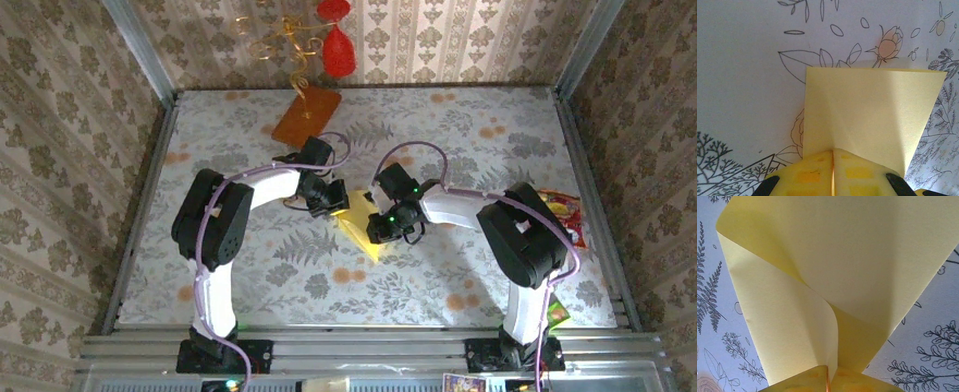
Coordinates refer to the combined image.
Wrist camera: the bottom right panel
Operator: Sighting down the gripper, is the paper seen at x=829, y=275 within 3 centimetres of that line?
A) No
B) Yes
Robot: A)
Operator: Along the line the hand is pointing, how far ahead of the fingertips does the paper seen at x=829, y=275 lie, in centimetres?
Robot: 1.1 centimetres
